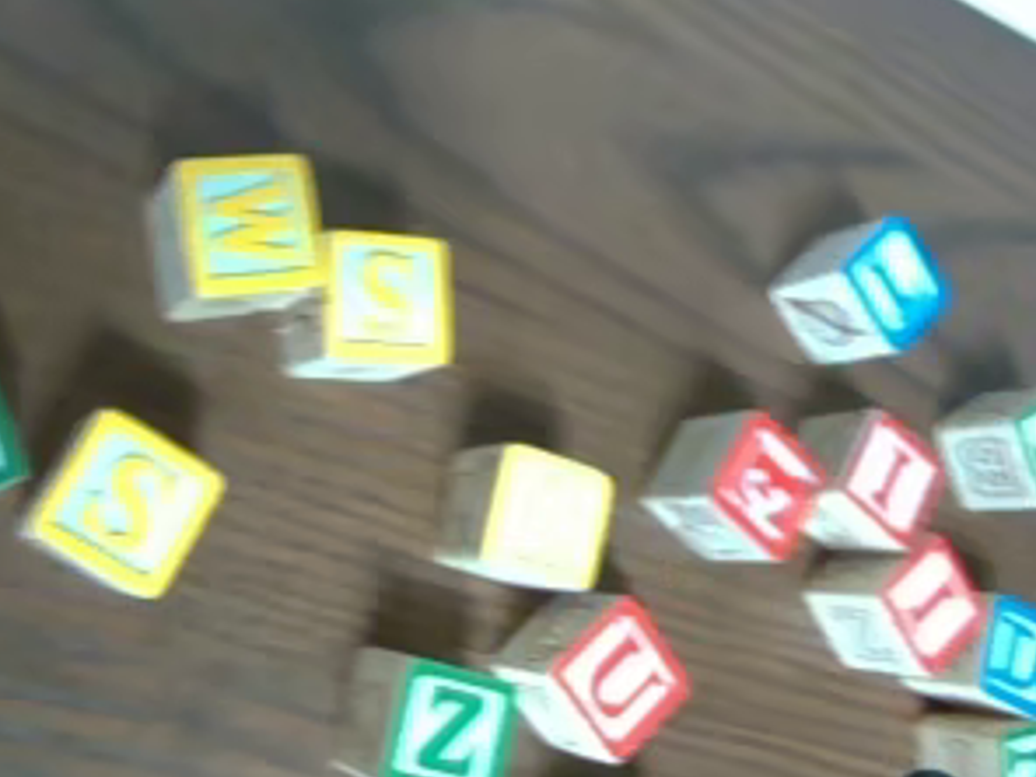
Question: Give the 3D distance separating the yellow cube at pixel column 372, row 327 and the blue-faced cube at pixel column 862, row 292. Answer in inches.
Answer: approximately 6.0 inches

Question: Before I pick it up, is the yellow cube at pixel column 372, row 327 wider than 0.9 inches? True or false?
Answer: true

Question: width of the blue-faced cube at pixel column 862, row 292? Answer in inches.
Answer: approximately 1.7 inches

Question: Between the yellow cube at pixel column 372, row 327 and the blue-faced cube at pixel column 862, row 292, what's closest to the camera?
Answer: the yellow cube

